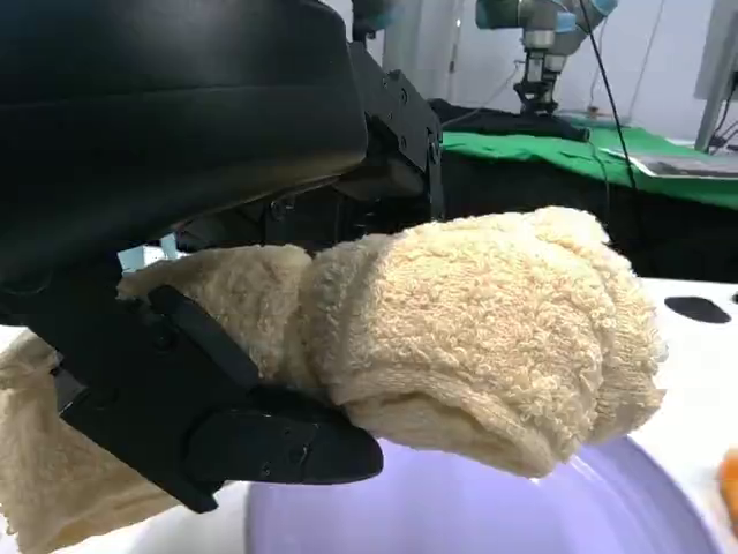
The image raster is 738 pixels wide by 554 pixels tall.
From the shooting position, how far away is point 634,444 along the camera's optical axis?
236mm

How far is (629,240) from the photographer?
787 mm

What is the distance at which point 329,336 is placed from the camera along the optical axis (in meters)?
0.100

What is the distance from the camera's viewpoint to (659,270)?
796 mm

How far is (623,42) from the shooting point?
5.489 feet

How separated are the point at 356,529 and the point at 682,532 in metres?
0.145

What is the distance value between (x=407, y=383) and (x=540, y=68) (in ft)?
4.168

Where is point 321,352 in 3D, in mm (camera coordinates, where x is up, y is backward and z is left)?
(-16, -101, 12)

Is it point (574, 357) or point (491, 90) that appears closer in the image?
point (574, 357)

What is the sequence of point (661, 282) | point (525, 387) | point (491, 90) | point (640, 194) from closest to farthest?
point (525, 387)
point (661, 282)
point (640, 194)
point (491, 90)

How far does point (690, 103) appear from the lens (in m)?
1.724

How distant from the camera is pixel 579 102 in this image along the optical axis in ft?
5.600

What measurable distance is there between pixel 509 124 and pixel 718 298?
66.0cm

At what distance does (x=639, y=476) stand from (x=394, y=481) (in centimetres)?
12.4

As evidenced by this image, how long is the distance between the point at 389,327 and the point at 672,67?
2108mm

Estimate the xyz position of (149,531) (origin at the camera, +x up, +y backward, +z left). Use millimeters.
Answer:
(-117, -208, 104)

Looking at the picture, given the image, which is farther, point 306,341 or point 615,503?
point 615,503

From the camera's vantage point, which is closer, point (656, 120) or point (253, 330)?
point (253, 330)

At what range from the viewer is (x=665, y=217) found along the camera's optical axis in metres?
0.763

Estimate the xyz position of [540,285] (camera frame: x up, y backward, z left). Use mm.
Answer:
(-1, -99, -36)

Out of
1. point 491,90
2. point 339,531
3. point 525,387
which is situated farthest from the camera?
point 491,90

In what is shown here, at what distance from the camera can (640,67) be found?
1.699 meters
